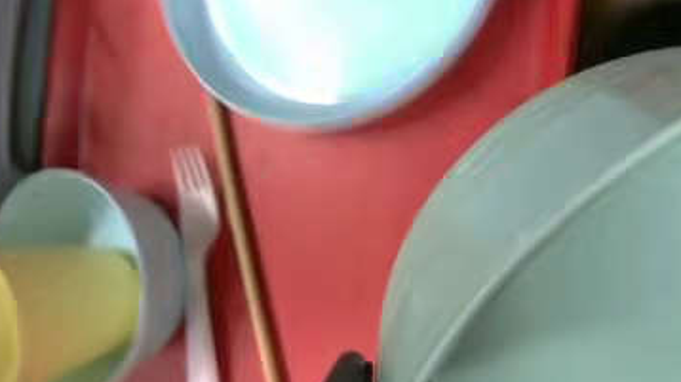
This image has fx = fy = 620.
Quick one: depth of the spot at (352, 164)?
approximately 0.301 m

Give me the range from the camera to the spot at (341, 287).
approximately 0.306 m

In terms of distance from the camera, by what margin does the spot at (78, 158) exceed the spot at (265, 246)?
approximately 0.062 m

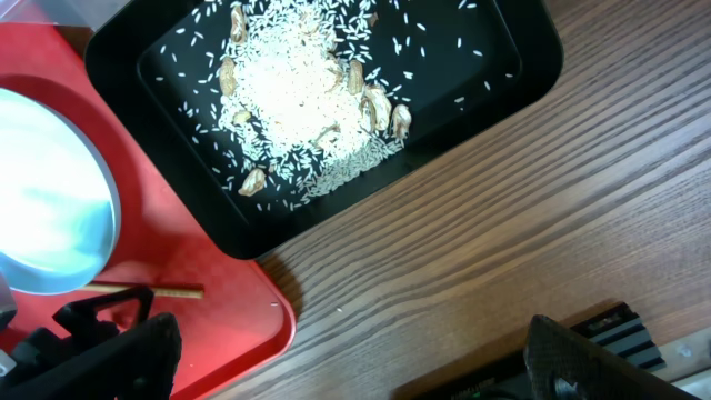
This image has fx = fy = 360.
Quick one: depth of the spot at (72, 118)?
approximately 0.296 m

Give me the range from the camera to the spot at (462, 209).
approximately 0.293 m

